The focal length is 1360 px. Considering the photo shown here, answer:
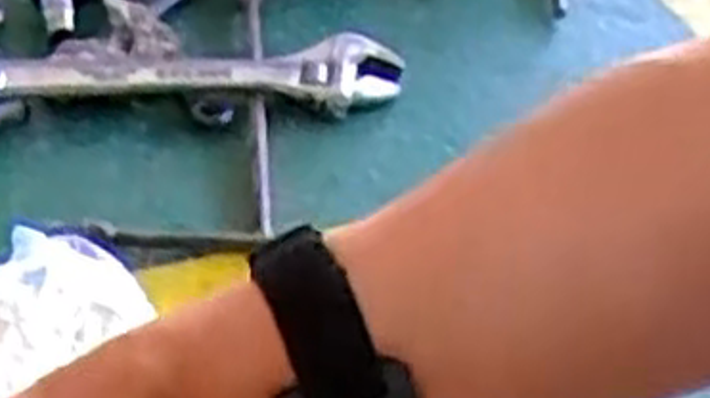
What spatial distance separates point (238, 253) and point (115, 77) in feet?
0.499

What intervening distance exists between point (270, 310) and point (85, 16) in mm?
589

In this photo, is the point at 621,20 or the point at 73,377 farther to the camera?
the point at 621,20

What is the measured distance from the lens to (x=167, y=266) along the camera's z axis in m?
0.768

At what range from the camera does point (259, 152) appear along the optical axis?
83.1cm

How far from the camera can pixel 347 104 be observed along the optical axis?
881 mm

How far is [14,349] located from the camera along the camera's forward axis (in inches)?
25.38

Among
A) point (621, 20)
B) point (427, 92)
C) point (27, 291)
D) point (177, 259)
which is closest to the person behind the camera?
point (27, 291)

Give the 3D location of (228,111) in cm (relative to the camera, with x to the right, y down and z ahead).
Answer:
(-7.9, -5.4, 85.3)

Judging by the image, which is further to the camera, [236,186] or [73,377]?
[236,186]

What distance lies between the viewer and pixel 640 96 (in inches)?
14.15

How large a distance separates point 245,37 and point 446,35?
0.139 meters

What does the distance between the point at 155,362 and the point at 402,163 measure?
0.538 m

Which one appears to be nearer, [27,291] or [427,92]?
[27,291]

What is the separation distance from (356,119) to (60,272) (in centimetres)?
25.9

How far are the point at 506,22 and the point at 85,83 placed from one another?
315 millimetres

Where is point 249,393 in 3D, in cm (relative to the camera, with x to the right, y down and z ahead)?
(-2.6, 4.8, 33.7)

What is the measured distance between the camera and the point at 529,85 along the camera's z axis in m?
0.936

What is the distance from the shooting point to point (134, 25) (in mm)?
892

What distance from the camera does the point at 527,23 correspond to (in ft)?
3.271

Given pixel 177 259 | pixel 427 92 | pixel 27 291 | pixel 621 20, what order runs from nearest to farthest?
pixel 27 291
pixel 177 259
pixel 427 92
pixel 621 20

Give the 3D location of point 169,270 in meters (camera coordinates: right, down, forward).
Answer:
(-0.104, 0.040, 0.758)

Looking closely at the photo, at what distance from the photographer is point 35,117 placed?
0.833 meters
